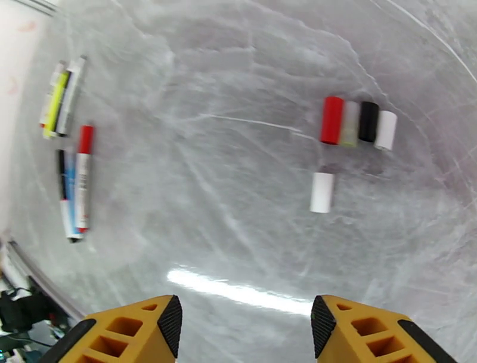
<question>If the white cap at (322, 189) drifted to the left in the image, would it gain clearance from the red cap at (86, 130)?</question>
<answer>no</answer>
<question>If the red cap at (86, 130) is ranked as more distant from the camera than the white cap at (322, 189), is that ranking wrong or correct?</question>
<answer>correct</answer>
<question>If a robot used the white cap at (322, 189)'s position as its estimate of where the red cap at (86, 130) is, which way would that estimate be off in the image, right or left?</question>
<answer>right</answer>
